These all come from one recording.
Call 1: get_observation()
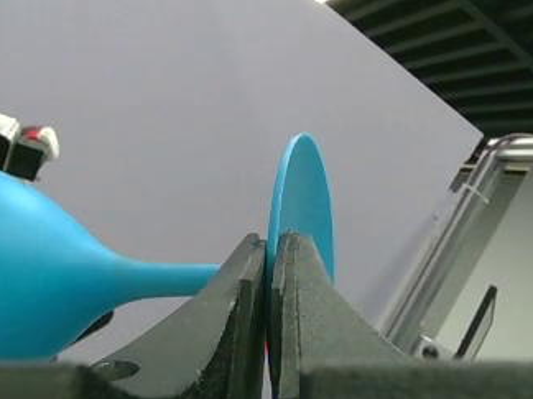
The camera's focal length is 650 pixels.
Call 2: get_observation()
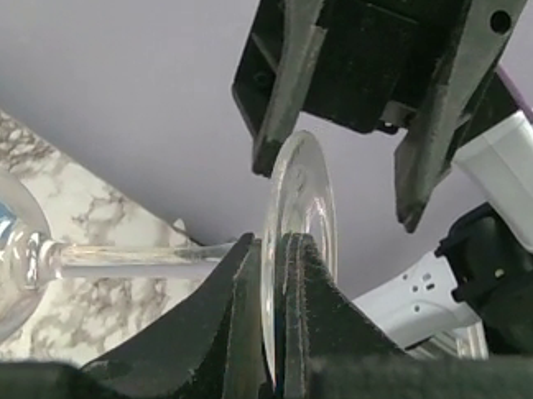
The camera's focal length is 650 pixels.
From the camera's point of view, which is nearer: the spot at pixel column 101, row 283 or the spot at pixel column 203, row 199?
spot at pixel column 101, row 283
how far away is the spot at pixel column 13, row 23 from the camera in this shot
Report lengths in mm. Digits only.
802
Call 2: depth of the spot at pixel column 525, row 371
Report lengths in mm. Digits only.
33
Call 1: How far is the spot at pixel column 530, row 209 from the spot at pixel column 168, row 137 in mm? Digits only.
3181
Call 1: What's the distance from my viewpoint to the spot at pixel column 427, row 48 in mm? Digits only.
3392
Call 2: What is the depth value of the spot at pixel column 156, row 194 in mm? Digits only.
925
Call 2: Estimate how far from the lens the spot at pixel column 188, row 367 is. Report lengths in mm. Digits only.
76
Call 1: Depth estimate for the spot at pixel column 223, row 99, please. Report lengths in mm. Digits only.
841
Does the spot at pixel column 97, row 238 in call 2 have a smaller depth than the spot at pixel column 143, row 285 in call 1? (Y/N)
N
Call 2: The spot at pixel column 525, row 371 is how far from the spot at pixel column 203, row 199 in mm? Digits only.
892
